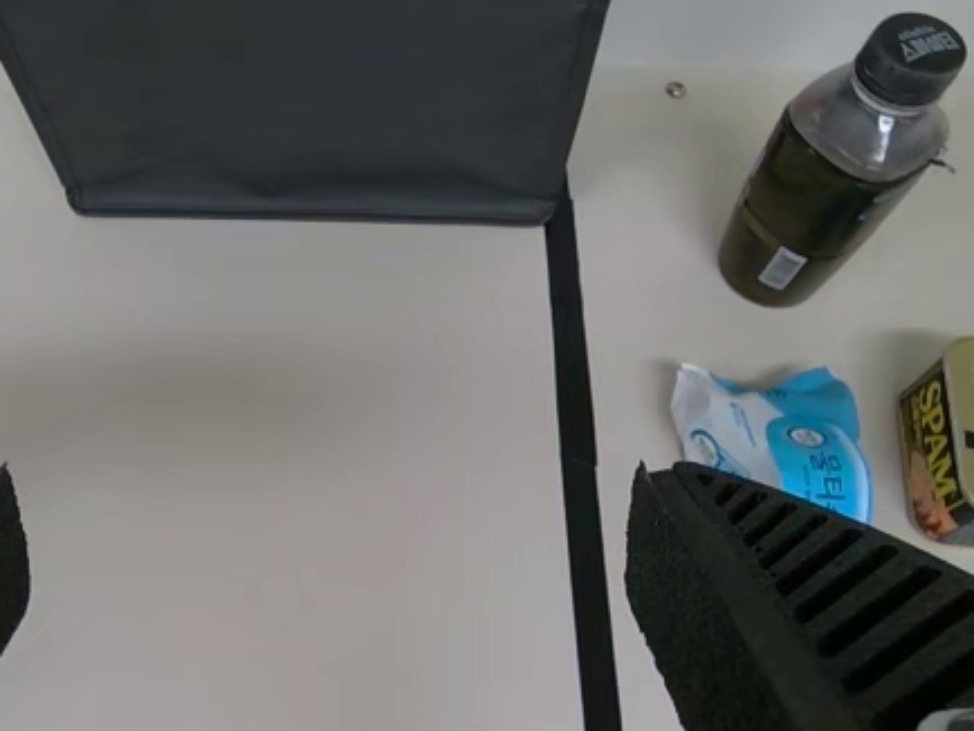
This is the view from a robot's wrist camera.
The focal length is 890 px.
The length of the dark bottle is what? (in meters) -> 0.167 m.
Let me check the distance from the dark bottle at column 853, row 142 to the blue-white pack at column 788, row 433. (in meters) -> 0.137 m.
